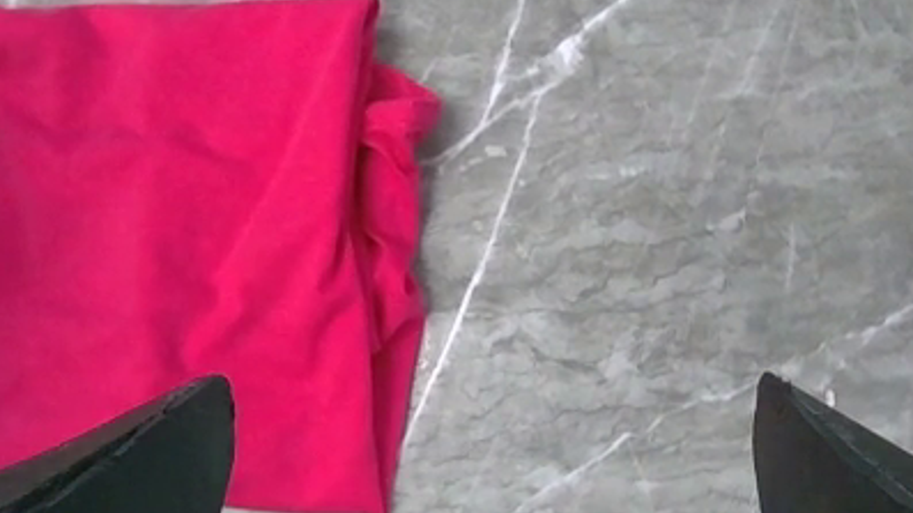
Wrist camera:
Looking at the image, is the red cloth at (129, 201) situated on the gripper's left or right?
Left.

